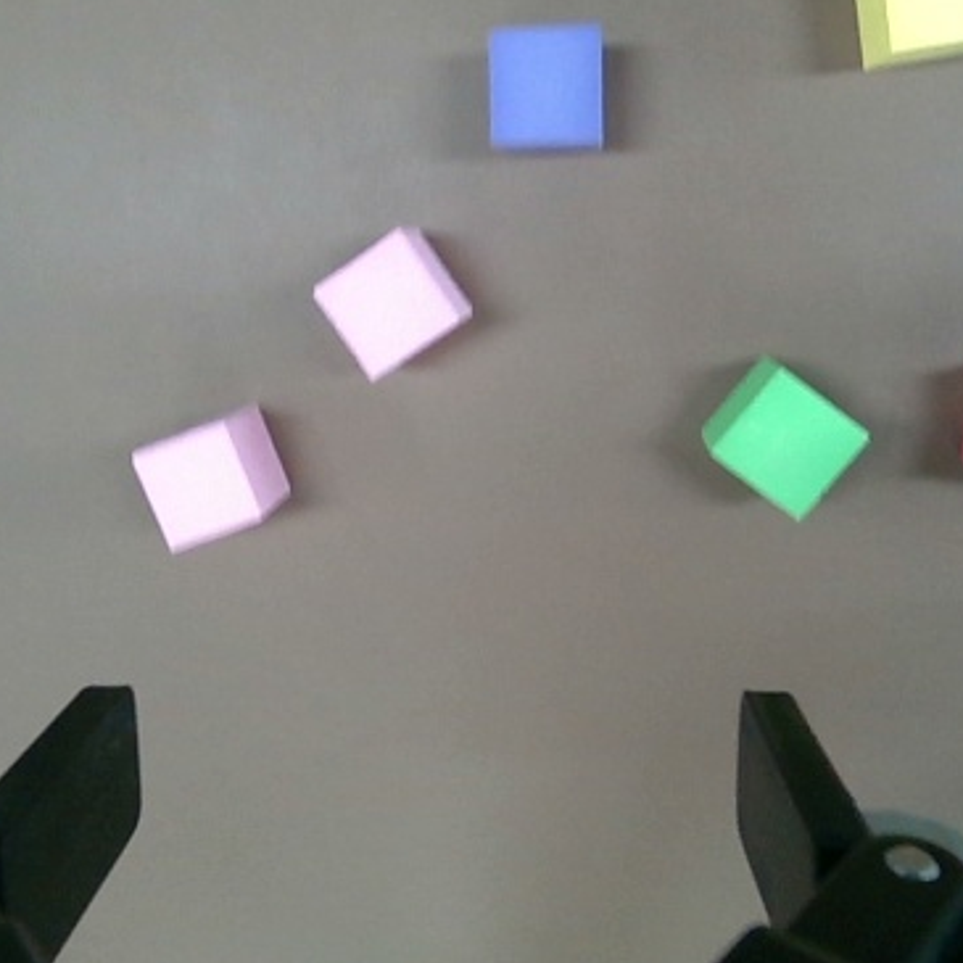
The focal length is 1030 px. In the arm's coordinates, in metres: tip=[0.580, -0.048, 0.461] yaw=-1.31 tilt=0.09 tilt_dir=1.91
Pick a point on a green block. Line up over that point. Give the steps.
Green block: pixel (784, 439)
Where the gripper would land: (555, 393)
Offset right in the picture: about 0.128 m
Offset up in the picture: about -0.019 m
Picture right, in the arm's axes = (cos(yaw), sin(yaw)) = (cos(-1.31), sin(-1.31)) = (0.258, -0.966)
Picture up, in the arm's axes = (-sin(yaw), cos(yaw)) = (0.966, 0.258)
Move = offset right * picture right + offset up * picture up = 0.128 * (0.258, -0.966) + (-0.019) * (0.966, 0.258) = (0.015, -0.129) m
Target = tip + move = (0.580, -0.048) + (0.015, -0.129) = (0.595, -0.177) m
Length of the move = sqrt(0.015^2 + (-0.129)^2) = 0.130 m
Lined up before moving (within 0.02 m)? 0.130 >= 0.02, so no
